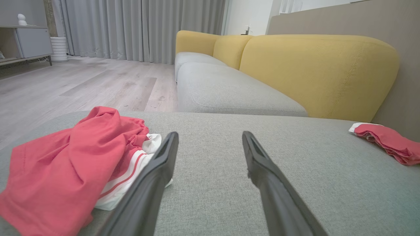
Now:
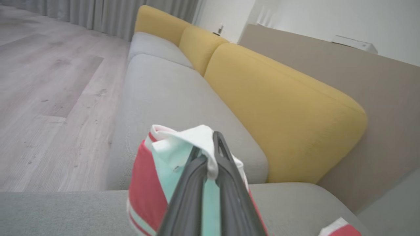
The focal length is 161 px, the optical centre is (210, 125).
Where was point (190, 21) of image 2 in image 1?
[219, 33]
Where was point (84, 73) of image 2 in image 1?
[146, 88]
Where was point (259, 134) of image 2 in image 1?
[296, 94]
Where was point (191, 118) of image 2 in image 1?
[234, 85]
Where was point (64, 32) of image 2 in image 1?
[125, 66]
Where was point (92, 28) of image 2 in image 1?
[143, 60]
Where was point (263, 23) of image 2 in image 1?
[286, 11]
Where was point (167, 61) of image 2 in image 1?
[206, 63]
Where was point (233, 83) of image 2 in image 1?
[265, 64]
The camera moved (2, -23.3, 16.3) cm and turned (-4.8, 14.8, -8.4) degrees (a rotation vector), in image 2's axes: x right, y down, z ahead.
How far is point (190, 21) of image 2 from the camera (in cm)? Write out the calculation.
Same point in image 1: (219, 33)
Lens distortion: small
Corrected for the turn = (219, 33) rotated by (4.8, -14.8, 8.4) degrees = (192, 13)
Parallax in y = 13 − 21 = -8 px, too small to triangulate
Depth by eye ≈ 305.0 cm
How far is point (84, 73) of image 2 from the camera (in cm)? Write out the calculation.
Same point in image 1: (146, 88)
Lens distortion: too large to triangulate
Depth by eye ≈ 131.1 cm
